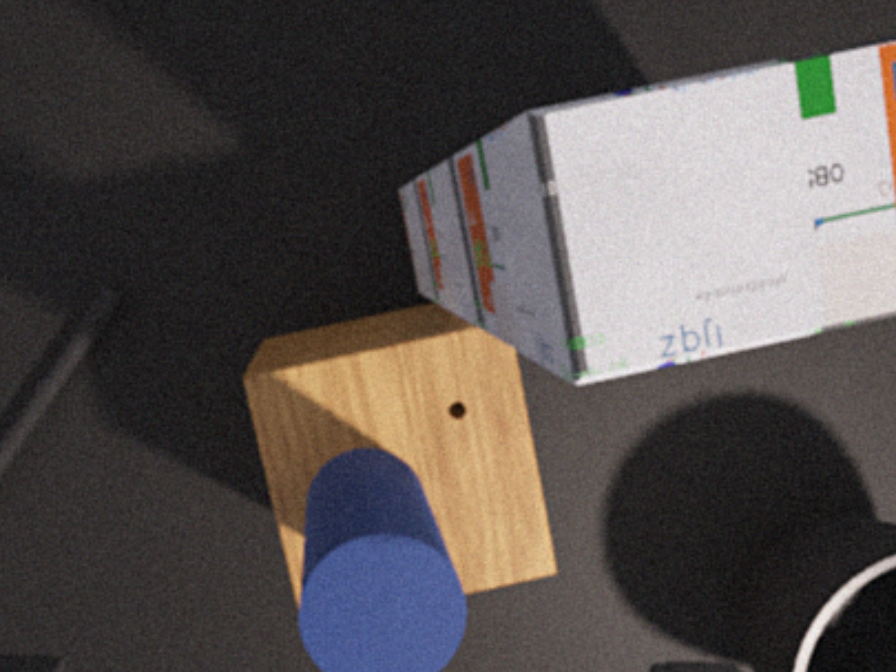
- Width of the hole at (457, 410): 0.004 m
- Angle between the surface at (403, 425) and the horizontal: 0 deg
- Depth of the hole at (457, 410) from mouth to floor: 0.007 m
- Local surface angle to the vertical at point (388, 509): 0 deg
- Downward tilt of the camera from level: 80 deg
